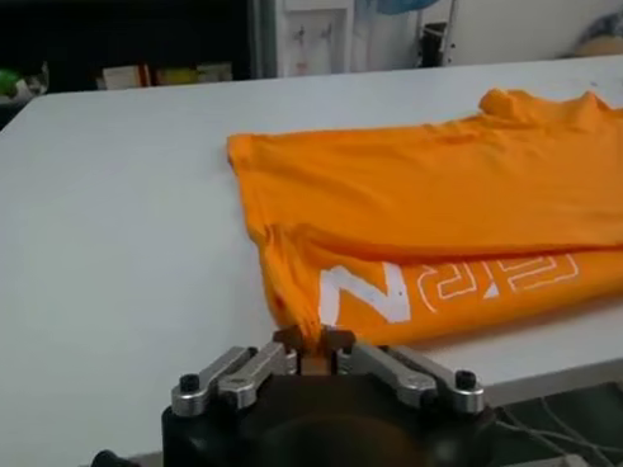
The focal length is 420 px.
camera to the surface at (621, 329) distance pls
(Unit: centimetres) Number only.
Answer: 26.4
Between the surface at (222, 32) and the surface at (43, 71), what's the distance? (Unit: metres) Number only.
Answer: 0.749
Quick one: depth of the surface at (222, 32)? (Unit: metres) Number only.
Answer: 1.754
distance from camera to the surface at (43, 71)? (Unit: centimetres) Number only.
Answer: 164.8
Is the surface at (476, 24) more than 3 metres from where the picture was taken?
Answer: nope
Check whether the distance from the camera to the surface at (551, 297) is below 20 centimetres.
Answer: nope
